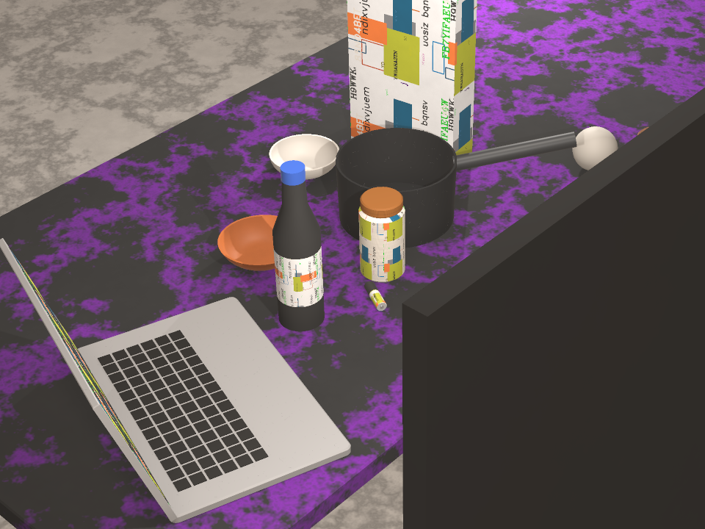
The laptop located at column 198, row 403 is at a depth of 1.61 m.
The camera is separated from point column 460, row 212 by 1.95 m.
The ball located at column 593, row 146 and the bottle located at column 297, row 254 are 0.55 m apart.
The z-distance from the camera to the ball located at column 593, row 146 is 1.98 m.
Along the camera's viewing axis, the battery located at column 375, row 296 is 1.77 m out.
Looking through the camera, point column 479, row 70 is about 2.29 m away.
The image puts point column 210, row 506 at a depth of 1.49 m.
